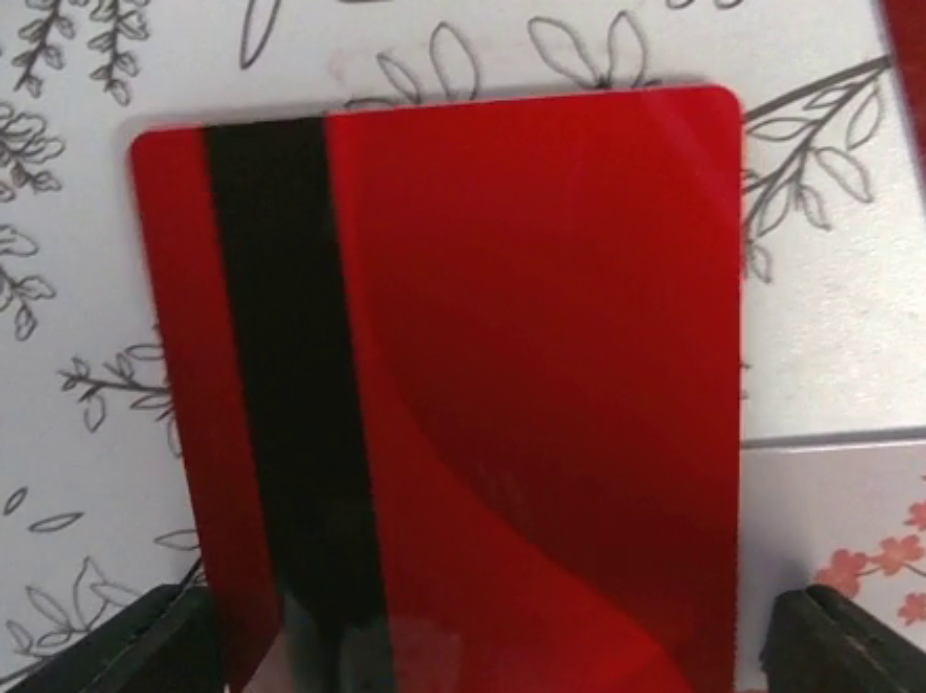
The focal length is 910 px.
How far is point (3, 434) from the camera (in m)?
0.089
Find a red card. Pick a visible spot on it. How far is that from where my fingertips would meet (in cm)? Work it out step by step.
Where the fingertips would meet: pixel (499, 635), depth ≈ 9.5 cm
Red card: pixel (443, 273), depth ≈ 8.4 cm
Forward = object depth - fingertip depth = 8.4 - 9.5 = -1.1 cm
Right of the fingertips ≈ -0.5 cm
Down from the fingertips ≈ -3.8 cm
Straight-line distance = sqrt(forward^2 + right^2 + down^2) = sqrt((-1.1)^2 + (-0.5)^2 + (-3.8)^2) = 4.0 cm
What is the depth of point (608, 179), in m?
0.082
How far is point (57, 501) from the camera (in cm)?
9.2
